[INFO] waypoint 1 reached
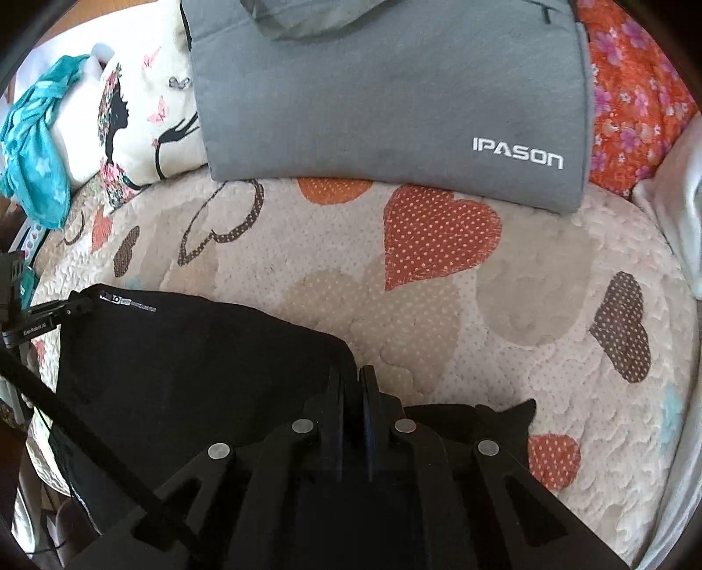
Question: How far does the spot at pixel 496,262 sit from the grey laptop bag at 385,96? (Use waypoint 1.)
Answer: The grey laptop bag at 385,96 and the spot at pixel 496,262 sit about 14.3 cm from each other.

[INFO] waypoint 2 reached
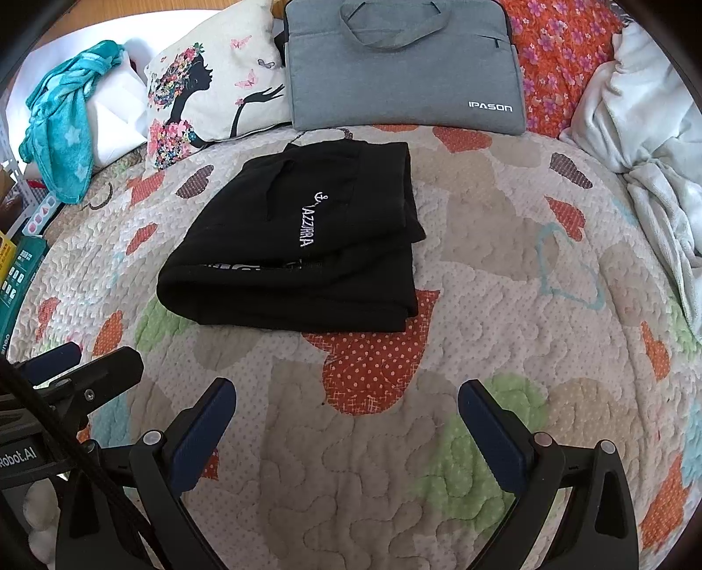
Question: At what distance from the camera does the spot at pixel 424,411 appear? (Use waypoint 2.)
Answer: The camera depth at the spot at pixel 424,411 is 13.2 cm.

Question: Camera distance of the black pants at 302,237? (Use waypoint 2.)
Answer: The distance between the lens and the black pants at 302,237 is 15.0 cm.

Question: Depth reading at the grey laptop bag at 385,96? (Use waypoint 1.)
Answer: The range from the camera to the grey laptop bag at 385,96 is 15.6 cm.

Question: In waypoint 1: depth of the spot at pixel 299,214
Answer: Along the camera's viewing axis, the spot at pixel 299,214 is 21.0 cm out.

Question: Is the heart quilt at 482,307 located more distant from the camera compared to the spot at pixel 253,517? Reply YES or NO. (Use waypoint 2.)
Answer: YES

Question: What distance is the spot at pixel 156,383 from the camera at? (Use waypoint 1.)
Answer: Measured from the camera, the spot at pixel 156,383 is 16.4 cm away.

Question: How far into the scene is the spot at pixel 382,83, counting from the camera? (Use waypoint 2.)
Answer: The camera is separated from the spot at pixel 382,83 by 30.0 cm.

